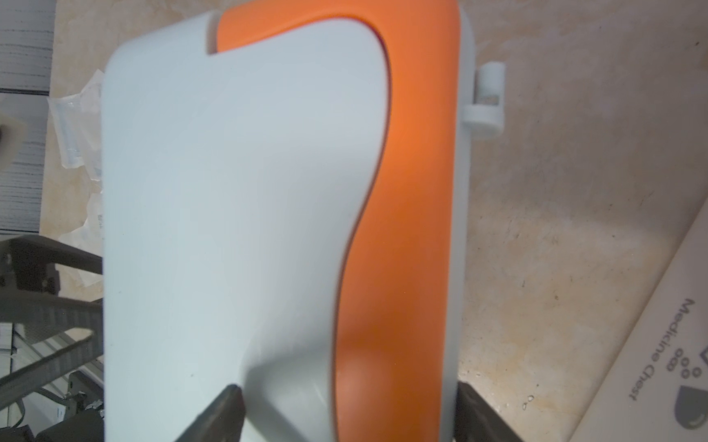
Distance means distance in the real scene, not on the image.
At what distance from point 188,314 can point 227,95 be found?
0.239 ft

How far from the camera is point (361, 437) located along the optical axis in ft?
0.242

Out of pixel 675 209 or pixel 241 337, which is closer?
pixel 241 337

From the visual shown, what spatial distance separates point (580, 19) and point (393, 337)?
8.86 inches

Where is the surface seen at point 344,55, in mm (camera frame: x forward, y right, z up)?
(72, -3, 40)

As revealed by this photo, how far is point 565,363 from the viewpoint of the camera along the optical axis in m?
0.181

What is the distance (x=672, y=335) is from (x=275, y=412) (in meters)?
0.223

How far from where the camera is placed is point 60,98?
41.9 cm

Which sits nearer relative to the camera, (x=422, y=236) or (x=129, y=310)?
(x=422, y=236)

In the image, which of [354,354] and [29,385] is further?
[29,385]

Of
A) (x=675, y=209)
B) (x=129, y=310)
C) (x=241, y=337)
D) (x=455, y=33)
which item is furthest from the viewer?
(x=675, y=209)

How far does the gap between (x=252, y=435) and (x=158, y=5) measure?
0.439m

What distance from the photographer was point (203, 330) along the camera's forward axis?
9.6 centimetres

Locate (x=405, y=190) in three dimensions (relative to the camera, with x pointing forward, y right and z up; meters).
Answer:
(0.068, 0.013, 0.007)

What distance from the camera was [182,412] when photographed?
0.332 ft

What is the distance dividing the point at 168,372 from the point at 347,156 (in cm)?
10.4

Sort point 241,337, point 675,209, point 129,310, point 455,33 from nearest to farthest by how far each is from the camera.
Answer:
point 455,33 < point 241,337 < point 129,310 < point 675,209

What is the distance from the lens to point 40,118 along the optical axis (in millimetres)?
455

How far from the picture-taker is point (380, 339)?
0.072 metres

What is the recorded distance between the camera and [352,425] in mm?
75

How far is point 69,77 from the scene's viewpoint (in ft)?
1.347

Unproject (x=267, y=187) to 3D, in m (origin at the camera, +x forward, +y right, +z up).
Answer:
(0.083, -0.026, 0.009)

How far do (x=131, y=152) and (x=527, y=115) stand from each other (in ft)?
0.737
